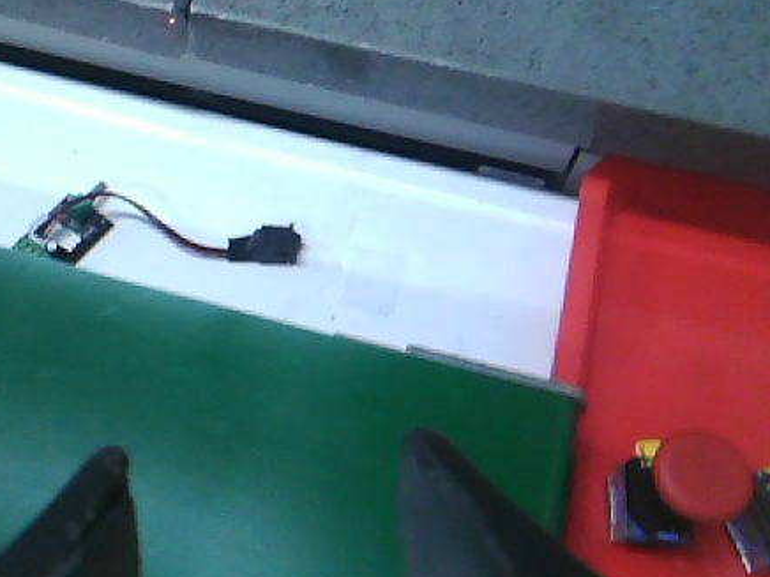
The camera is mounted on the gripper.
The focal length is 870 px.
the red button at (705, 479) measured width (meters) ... 0.037
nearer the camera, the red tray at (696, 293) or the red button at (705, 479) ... red button
